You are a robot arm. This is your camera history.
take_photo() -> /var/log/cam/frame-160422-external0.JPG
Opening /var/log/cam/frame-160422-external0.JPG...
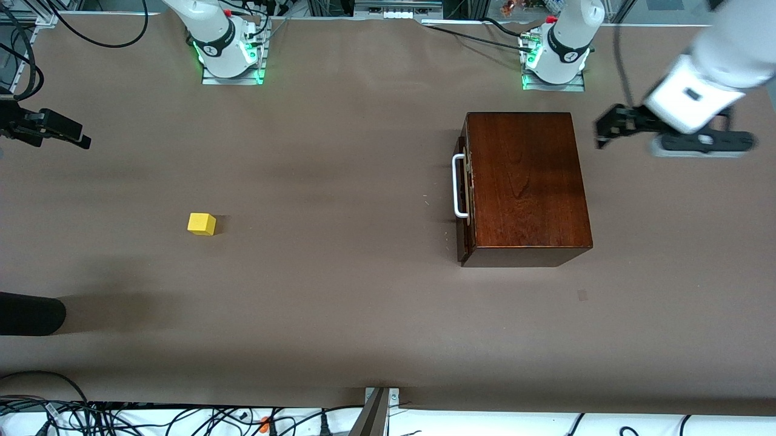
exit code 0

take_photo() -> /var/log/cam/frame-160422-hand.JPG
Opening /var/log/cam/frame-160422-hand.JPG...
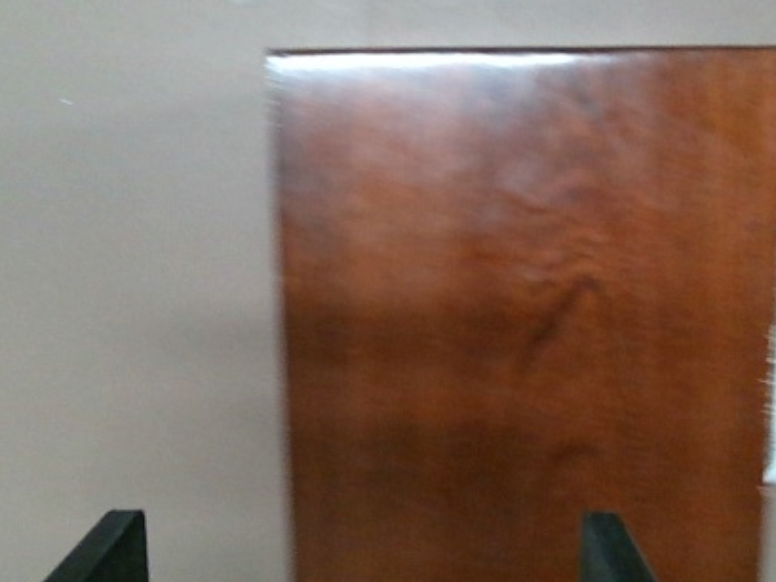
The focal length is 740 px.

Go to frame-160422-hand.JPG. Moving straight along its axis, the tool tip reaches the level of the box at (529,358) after 21 cm.
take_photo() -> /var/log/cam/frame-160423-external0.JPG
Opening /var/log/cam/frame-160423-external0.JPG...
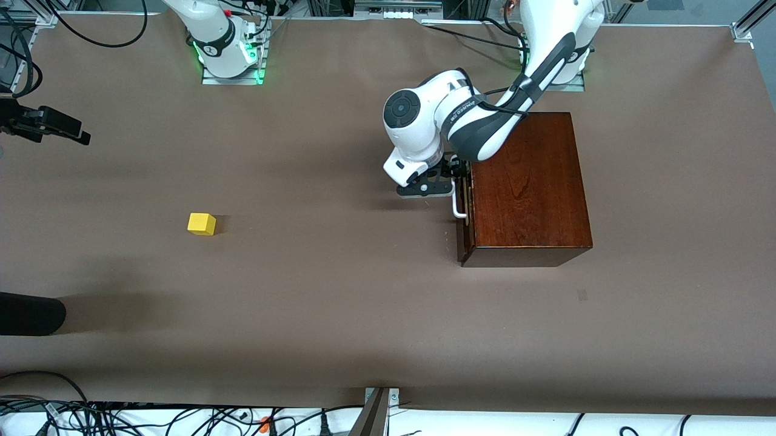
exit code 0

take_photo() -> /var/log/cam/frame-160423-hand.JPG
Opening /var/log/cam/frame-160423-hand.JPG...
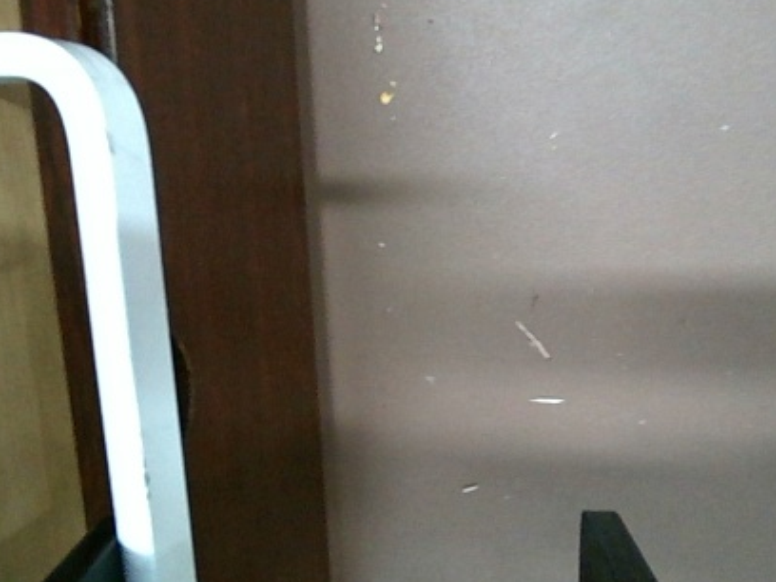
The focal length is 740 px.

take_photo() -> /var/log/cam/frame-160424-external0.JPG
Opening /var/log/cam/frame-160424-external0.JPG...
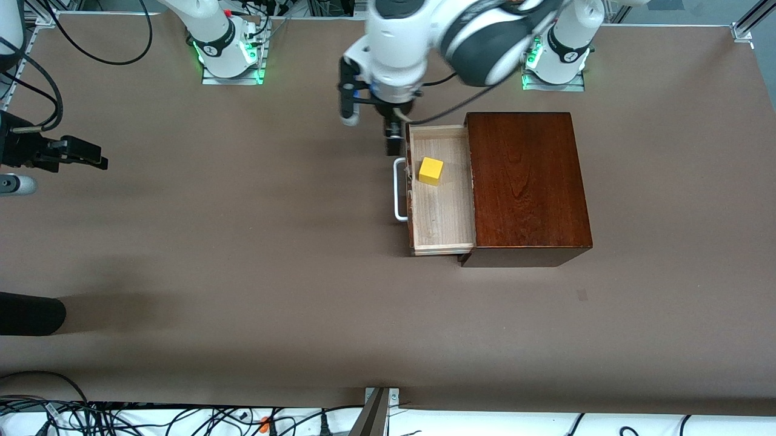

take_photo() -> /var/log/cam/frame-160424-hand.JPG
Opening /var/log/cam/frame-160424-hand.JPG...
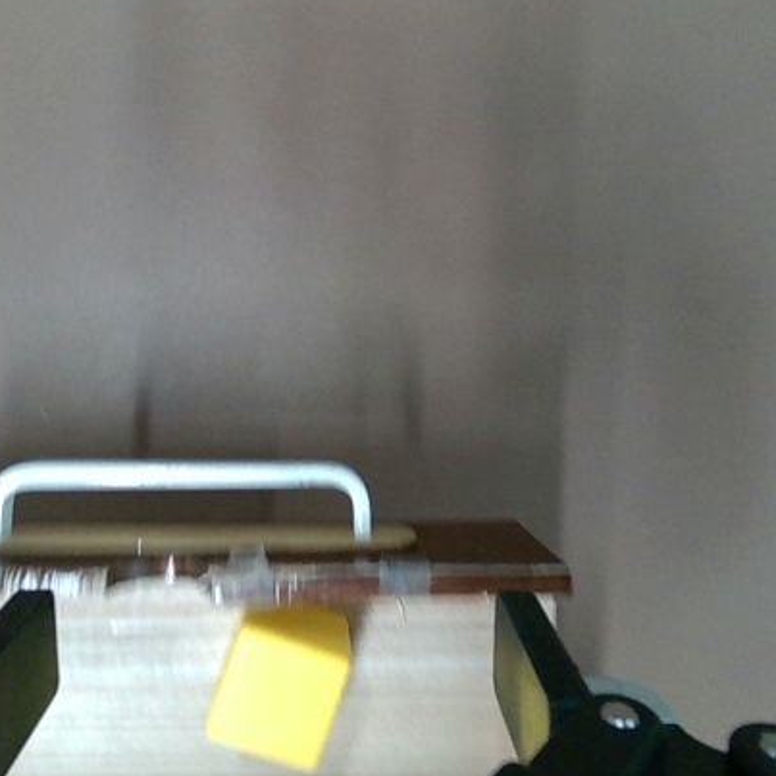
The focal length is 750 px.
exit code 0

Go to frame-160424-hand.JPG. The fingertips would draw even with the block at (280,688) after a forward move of 14 cm.
